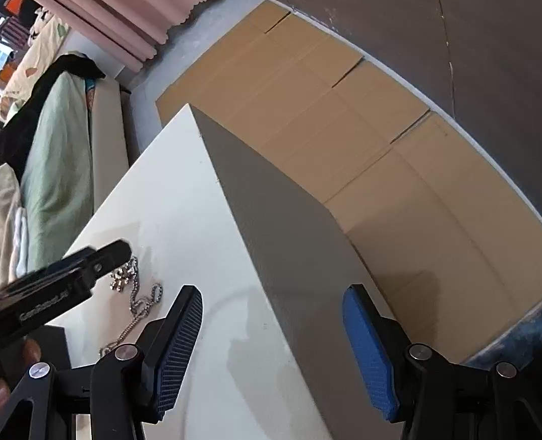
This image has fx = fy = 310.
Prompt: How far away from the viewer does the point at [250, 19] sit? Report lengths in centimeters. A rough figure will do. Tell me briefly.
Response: Maybe 107 centimetres.

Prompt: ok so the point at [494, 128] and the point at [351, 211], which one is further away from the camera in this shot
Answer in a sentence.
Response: The more distant is the point at [351, 211].

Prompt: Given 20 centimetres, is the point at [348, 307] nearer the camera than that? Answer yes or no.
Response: yes

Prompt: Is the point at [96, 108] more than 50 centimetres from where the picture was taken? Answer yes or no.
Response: yes

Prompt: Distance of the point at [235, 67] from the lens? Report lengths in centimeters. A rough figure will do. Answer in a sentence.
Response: That's 101 centimetres.

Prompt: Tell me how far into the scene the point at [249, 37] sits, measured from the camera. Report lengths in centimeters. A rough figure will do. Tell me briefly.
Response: Around 103 centimetres.

